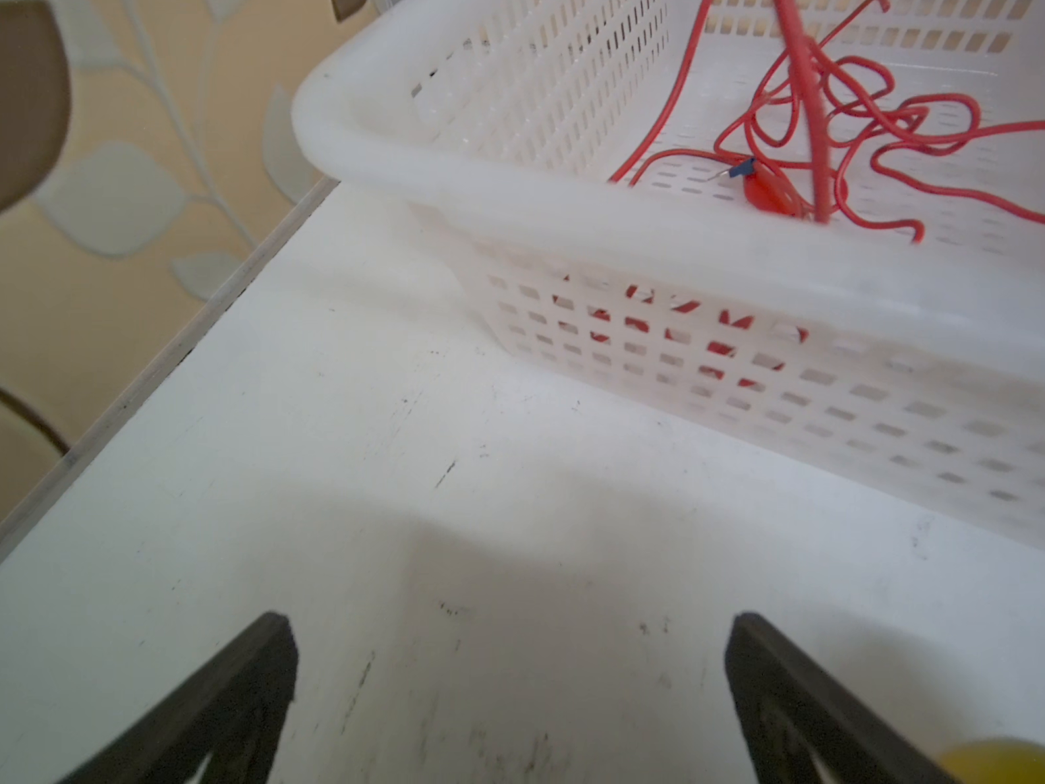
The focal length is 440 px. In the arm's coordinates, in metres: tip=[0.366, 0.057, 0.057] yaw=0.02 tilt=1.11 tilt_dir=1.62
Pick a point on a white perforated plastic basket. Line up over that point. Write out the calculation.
White perforated plastic basket: at (480, 98)
Where the gripper would land: (517, 671)
Error right in the picture ≈ -0.007 m
Error up in the picture ≈ 0.155 m
Picture right, in the arm's axes = (cos(yaw), sin(yaw)) = (cos(0.02), sin(0.02)) = (1.000, 0.020)
Picture up, in the arm's axes = (-sin(yaw), cos(yaw)) = (-0.020, 1.000)
Move = error right · picture right + error up · picture up = -0.007 · (1.000, 0.020) + 0.155 · (-0.020, 1.000) = (-0.010, 0.155) m
New position = tip + move = (0.366, 0.057) + (-0.010, 0.155) = (0.356, 0.212) m
Distance to move = √((-0.010)² + 0.155²) = 0.155 m
Lined up before moving (within 0.02 m)? 0.155 ≥ 0.02, so no
